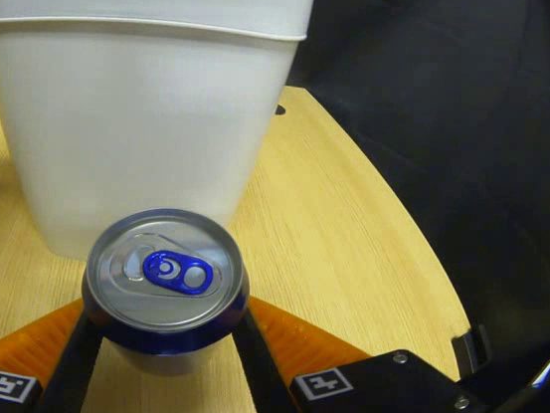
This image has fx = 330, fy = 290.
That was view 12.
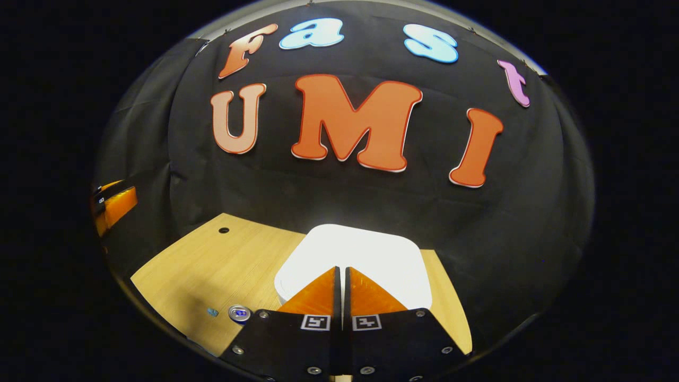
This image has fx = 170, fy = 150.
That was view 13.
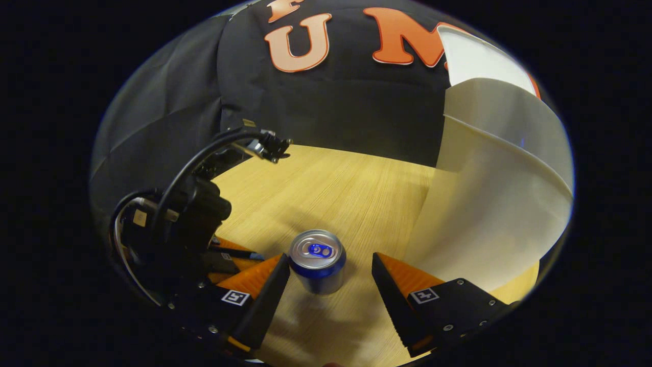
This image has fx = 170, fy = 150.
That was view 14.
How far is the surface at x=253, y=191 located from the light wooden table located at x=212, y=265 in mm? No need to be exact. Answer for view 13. 366 mm
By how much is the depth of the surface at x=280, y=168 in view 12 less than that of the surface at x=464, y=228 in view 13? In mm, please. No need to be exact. 71 mm
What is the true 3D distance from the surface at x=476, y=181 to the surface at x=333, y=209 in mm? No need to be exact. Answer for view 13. 510 mm
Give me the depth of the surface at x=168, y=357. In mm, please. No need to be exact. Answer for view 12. 102 mm
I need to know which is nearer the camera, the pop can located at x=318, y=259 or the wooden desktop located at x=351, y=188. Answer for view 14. the pop can
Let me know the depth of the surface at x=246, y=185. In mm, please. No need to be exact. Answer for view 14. 469 mm
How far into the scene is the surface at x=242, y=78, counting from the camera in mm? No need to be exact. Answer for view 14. 457 mm
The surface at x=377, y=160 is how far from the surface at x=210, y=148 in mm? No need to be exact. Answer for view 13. 662 mm
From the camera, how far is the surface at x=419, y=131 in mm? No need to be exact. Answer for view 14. 459 mm
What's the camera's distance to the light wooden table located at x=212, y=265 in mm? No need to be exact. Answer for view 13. 417 mm
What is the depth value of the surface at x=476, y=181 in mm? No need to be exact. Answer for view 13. 429 mm
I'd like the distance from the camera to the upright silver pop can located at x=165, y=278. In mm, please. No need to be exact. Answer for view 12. 104 mm
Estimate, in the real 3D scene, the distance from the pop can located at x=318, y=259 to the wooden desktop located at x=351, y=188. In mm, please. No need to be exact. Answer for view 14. 291 mm
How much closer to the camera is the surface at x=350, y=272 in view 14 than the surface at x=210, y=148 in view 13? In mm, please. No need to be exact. 306 mm
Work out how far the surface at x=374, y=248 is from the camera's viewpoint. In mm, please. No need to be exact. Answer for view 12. 384 mm
